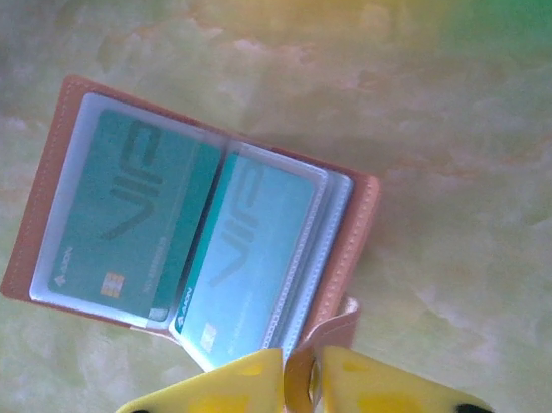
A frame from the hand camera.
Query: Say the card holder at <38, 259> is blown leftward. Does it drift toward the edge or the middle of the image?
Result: the edge
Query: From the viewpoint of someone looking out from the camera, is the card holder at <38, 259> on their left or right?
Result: left
